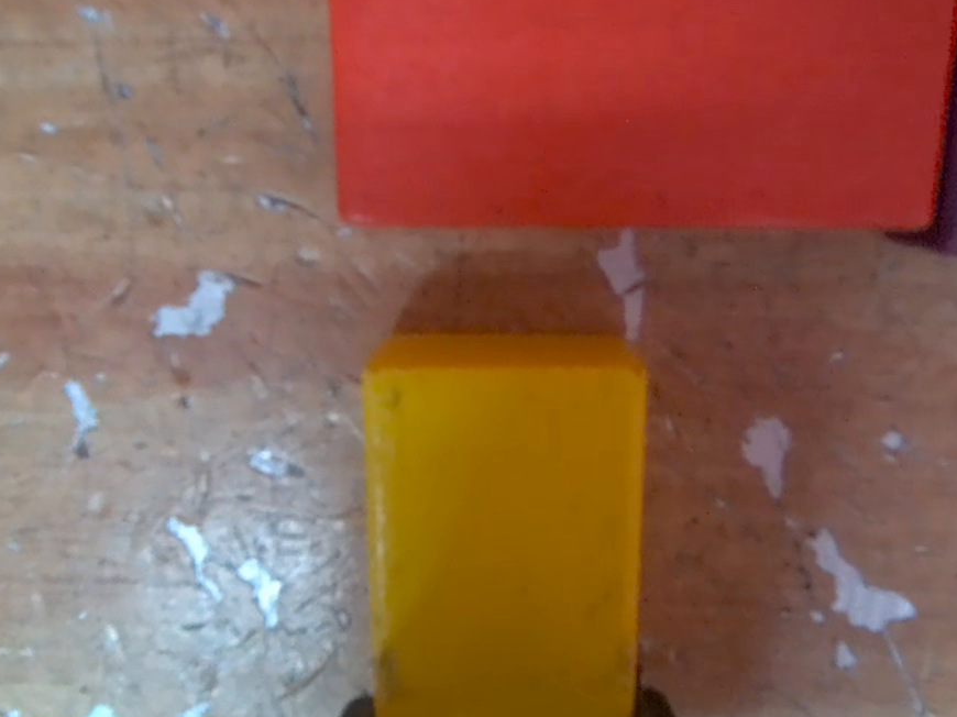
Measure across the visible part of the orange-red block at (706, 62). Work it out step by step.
Physical size ≈ 5.8 cm
Edge pixels: (334, 62), (952, 62)
Apparent size = 952 − 334 = 618 px
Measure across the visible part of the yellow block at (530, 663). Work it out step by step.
Physical size ≈ 2.8 cm
Edge pixels: (376, 663), (635, 663)
Apparent size = 635 − 376 = 259 px
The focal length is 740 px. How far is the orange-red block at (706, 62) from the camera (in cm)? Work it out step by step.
Depth = focal length × physical size / apparent size = 740 × 5.8 / 618 = 6.9 cm
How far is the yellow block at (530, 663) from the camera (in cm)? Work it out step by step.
Depth = focal length × physical size / apparent size = 740 × 2.8 / 259 = 8.0 cm
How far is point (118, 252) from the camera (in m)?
0.090
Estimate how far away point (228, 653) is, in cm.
10.0
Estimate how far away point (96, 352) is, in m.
0.092
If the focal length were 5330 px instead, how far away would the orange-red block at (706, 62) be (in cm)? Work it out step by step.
Depth = focal length × physical size / apparent size = 5330 × 5.8 / 618 = 50.0 cm
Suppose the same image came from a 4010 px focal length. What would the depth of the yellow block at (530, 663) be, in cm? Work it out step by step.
Depth = focal length × physical size / apparent size = 4010 × 2.8 / 259 = 43.4 cm
